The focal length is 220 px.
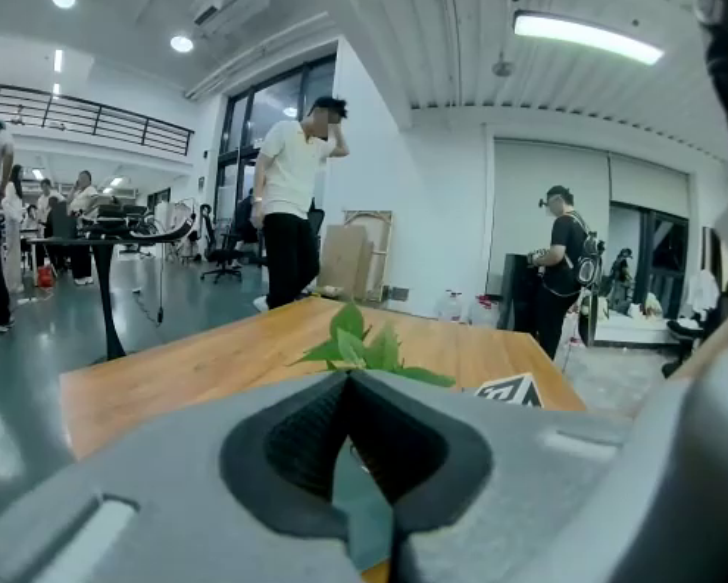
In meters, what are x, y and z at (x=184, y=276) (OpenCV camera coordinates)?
(-3.031, -0.197, 3.109)

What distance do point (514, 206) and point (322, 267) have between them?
273.0 centimetres

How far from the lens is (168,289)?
2.403 metres

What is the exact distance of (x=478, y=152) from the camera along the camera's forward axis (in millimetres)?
2352

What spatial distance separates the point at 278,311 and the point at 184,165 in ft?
20.451

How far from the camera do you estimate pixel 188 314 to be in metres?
1.855

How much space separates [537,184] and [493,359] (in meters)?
2.986

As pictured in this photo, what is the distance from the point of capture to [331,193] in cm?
314.2

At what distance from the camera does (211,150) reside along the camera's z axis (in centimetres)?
398.4

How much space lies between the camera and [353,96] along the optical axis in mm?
2714

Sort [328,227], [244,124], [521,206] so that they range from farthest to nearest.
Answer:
[244,124]
[328,227]
[521,206]

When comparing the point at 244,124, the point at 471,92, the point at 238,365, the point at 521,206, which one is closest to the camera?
the point at 238,365

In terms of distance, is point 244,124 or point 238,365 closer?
point 238,365

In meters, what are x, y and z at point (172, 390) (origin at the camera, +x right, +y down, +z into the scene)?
(-0.371, 0.208, 0.339)

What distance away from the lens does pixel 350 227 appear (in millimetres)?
3049

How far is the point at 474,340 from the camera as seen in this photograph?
2.345 feet

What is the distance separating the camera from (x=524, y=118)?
78.58 inches

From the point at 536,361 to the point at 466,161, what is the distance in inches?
108.56

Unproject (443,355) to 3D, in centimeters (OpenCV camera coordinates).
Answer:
(22.5, 18.3, 61.2)

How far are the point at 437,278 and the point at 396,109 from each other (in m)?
2.167

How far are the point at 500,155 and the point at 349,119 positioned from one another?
226.1 cm

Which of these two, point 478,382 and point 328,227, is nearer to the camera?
point 478,382
